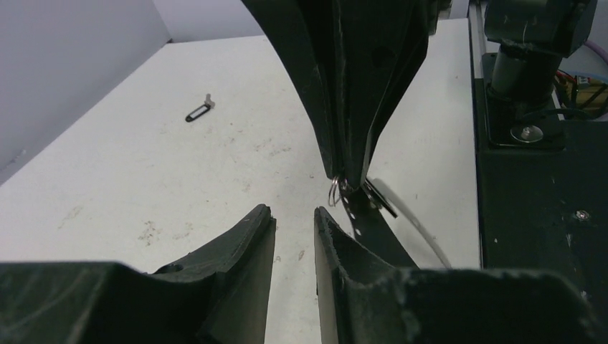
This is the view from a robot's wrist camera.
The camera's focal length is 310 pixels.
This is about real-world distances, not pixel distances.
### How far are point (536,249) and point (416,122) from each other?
~19.8 cm

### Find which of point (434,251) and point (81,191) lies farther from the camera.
point (81,191)

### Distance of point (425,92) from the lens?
~43.6 cm

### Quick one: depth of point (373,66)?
~10.7 cm

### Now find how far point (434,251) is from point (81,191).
~48.0 cm

